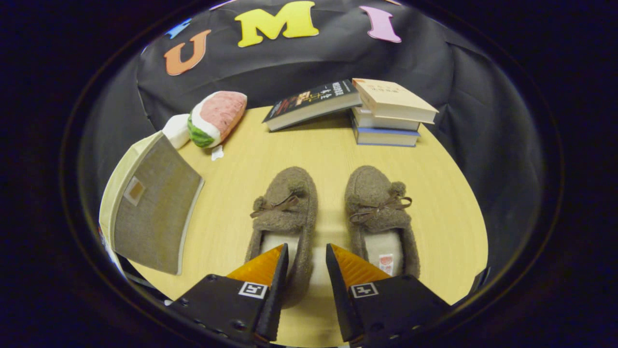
If I'm looking through this camera, how far away is the spot at pixel (214, 120)?
(1) 32.8 centimeters (2) 51.5 centimeters
(1) 32.8 centimeters
Does the camera see the spot at pixel (185, 153) at a greater distance than the watermelon plush at (215, 118)?
(1) No (2) Yes
(2) Yes
For this image, determine the depth of the spot at pixel (341, 127).
(1) 41.2 centimeters (2) 27.9 centimeters
(1) 41.2 centimeters
Say which is more distant from the camera: the spot at pixel (301, 80) or the spot at pixel (252, 262).
(1) the spot at pixel (301, 80) (2) the spot at pixel (252, 262)
(1) the spot at pixel (301, 80)
What's the depth of the spot at pixel (238, 161) in this frame?
(1) 34.0 centimeters (2) 56.6 centimeters
(1) 34.0 centimeters
